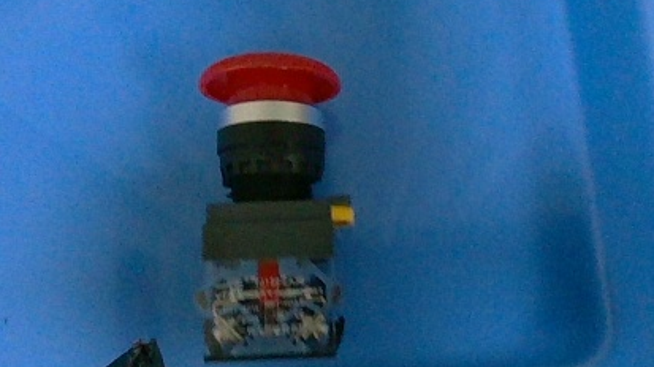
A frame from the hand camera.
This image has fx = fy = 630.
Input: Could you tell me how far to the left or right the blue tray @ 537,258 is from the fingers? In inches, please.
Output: I'd say 1.9 in to the right.
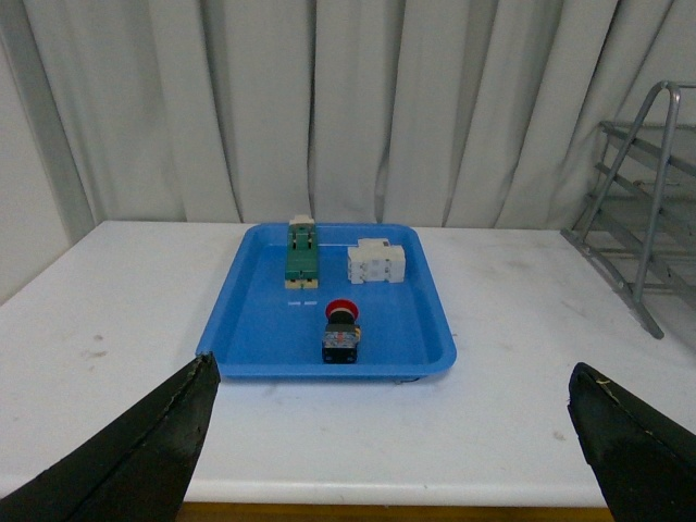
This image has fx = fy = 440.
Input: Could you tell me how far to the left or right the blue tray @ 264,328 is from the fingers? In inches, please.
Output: I'd say 4.2 in to the left.
